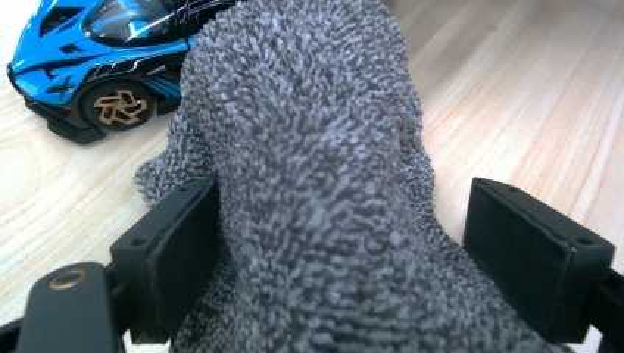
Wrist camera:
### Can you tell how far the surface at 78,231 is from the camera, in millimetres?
I'd say 105 millimetres.

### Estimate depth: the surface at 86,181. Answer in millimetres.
It's about 114 millimetres away.

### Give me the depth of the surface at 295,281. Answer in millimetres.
44 millimetres from the camera.

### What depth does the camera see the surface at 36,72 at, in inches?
It's about 4.3 inches away.

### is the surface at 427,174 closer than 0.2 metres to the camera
Yes

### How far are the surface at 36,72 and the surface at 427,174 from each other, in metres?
Roughly 0.134 metres in a straight line.

